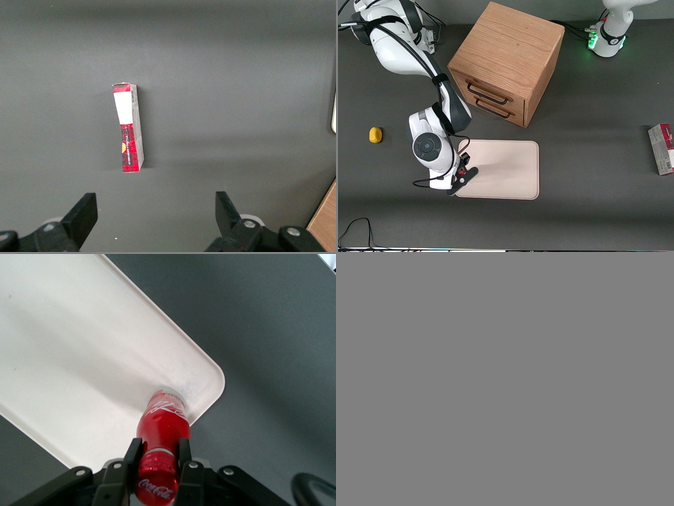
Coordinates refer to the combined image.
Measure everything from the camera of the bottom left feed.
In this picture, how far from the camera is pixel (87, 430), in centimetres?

I'd say 30.6 cm.

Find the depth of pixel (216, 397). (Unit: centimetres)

It's 30.6 cm away.

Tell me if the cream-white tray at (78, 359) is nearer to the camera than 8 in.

nope

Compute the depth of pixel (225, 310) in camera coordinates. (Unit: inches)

11.3 in from the camera.

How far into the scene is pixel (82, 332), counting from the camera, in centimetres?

28.2 cm.

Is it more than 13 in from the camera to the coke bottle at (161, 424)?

nope

